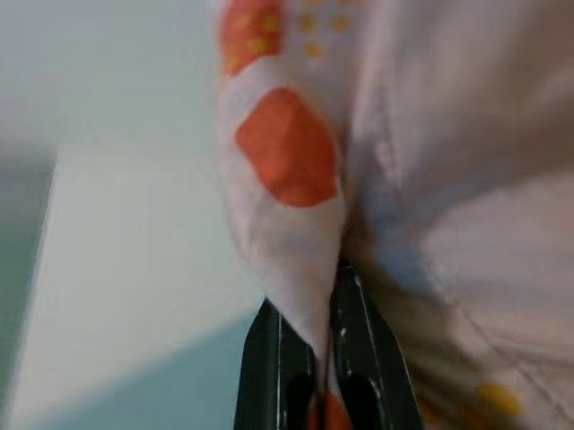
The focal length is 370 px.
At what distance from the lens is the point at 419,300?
9.2cm

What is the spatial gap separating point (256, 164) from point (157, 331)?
2.584ft

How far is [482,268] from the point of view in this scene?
8.6 centimetres

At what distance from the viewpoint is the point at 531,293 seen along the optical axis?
0.268ft

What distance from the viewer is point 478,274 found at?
0.086 m

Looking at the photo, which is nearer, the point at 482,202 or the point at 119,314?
the point at 482,202

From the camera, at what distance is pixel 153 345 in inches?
30.36

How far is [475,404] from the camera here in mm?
86

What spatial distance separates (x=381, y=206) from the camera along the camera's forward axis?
0.307 feet

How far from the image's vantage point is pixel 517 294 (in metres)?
0.083

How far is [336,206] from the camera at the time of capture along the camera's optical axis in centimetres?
8.6

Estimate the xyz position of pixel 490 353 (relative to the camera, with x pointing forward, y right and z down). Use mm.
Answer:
(83, 45, 31)

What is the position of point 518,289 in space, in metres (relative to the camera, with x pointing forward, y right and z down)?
(0.083, 0.051, 0.017)

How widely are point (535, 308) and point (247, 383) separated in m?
0.064

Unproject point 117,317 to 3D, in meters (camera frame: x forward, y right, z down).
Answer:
(0.789, -0.367, 0.217)

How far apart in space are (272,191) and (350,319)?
0.032m

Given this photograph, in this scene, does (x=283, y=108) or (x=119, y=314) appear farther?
(x=119, y=314)

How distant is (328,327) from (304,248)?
1.7 centimetres

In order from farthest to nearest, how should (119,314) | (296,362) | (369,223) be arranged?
(119,314) > (369,223) > (296,362)

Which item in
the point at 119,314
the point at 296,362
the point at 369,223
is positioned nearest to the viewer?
the point at 296,362

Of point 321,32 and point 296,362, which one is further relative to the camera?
point 321,32

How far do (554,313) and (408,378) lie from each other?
38 mm

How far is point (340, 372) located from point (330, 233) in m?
0.029
